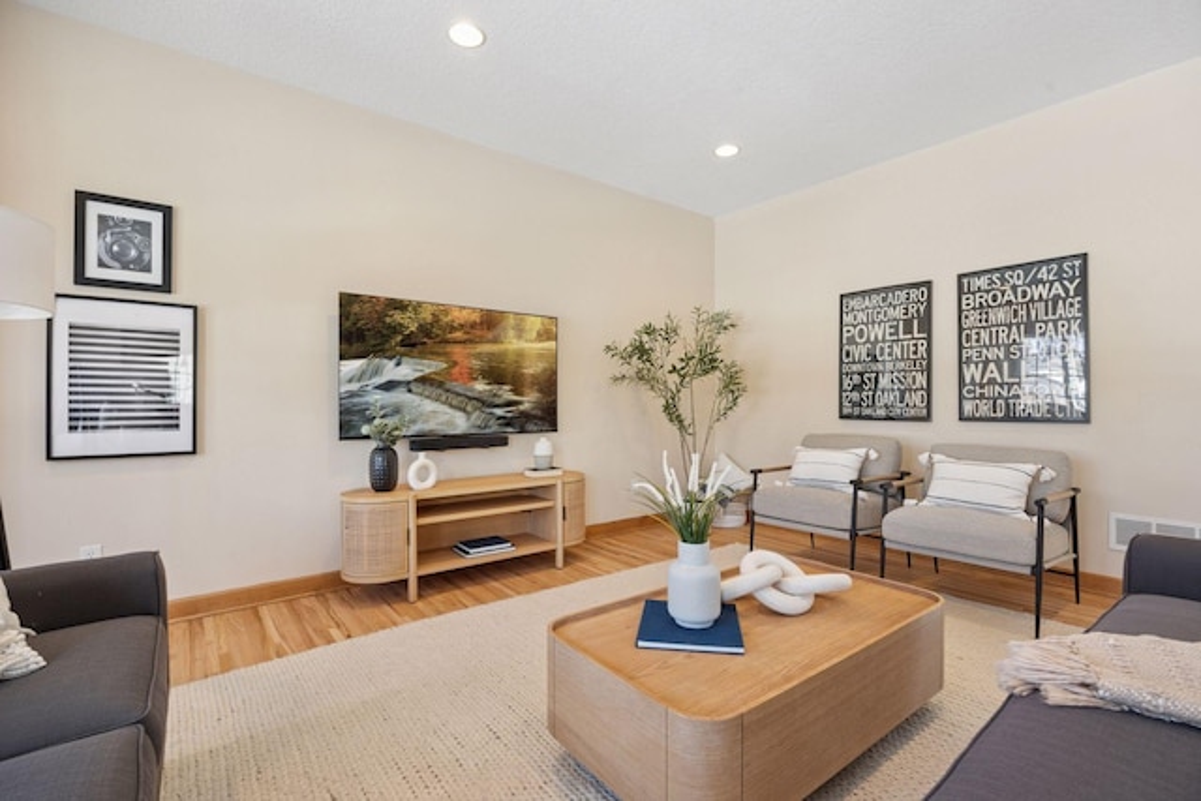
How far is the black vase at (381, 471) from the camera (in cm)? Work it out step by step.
Edge pixels: (383, 444), (383, 492)
Actual size ≈ 27.4 cm
Size in the image = 492 - 444 = 48 px
Focal length ≈ 550 px
Depth = focal length * actual size / size in the image = 550 * 27.4 / 48 = 314.0 cm
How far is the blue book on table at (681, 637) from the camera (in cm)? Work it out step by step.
Edge pixels: (637, 628), (742, 635)
Actual size ≈ 31.2 cm
Size in the image = sqrt((742 - 637)^2 + (635 - 628)^2) = 105 px
Depth = focal length * actual size / size in the image = 550 * 31.2 / 105 = 163.4 cm
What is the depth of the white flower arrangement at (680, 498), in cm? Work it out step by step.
Edge pixels: (638, 478), (705, 543)
Actual size ≈ 28.9 cm
Size in the image = sqrt((705 - 638)^2 + (543 - 478)^2) = 93 px
Depth = focal length * actual size / size in the image = 550 * 28.9 / 93 = 170.9 cm
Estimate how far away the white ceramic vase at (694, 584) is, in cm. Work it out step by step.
Edge pixels: (694, 543), (694, 628)
Actual size ≈ 25.8 cm
Size in the image = 628 - 543 = 85 px
Depth = focal length * actual size / size in the image = 550 * 25.8 / 85 = 166.9 cm
